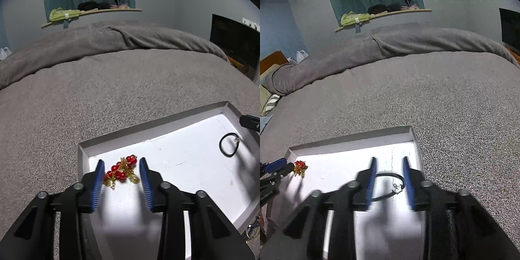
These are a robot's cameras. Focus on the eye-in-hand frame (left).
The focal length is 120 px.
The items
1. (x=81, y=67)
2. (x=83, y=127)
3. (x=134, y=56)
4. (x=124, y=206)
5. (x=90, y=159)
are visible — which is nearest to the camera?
(x=124, y=206)

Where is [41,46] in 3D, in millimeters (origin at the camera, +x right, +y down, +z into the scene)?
(-521, -512, 465)

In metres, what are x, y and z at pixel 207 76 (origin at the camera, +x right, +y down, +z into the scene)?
(0.265, -0.179, 0.330)

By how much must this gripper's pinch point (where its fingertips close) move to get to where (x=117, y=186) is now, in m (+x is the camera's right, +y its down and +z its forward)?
(-0.007, 0.034, 0.015)

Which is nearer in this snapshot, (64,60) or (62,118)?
(62,118)

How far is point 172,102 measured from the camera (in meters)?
0.240

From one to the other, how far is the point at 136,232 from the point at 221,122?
240 mm

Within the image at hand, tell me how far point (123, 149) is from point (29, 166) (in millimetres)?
168

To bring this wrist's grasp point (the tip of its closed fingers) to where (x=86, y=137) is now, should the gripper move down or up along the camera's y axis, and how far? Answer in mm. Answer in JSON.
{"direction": "up", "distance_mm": 25}

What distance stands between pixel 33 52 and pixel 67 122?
596 millimetres

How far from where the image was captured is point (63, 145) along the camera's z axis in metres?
0.184

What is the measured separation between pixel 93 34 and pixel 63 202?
0.660m

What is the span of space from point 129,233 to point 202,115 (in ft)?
0.697

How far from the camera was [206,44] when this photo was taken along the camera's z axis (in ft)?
1.711

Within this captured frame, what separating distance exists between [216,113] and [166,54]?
378mm

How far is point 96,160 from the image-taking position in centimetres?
16.7

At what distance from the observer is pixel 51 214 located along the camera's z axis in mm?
55

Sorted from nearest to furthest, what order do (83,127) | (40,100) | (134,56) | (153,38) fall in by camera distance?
1. (83,127)
2. (40,100)
3. (134,56)
4. (153,38)

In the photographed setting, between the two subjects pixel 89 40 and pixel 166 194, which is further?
pixel 89 40

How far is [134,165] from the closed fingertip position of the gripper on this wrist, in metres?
0.037

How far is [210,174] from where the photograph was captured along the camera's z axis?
0.143 meters

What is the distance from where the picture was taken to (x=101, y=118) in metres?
0.219

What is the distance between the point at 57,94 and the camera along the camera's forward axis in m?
0.278

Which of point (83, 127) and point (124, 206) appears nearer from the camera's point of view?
point (124, 206)

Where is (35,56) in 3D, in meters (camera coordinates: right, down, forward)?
(-0.460, -0.371, 0.391)

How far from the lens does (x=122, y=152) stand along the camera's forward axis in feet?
0.567

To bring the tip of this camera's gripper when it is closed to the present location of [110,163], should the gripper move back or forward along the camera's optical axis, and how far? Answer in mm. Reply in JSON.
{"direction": "forward", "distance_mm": 34}
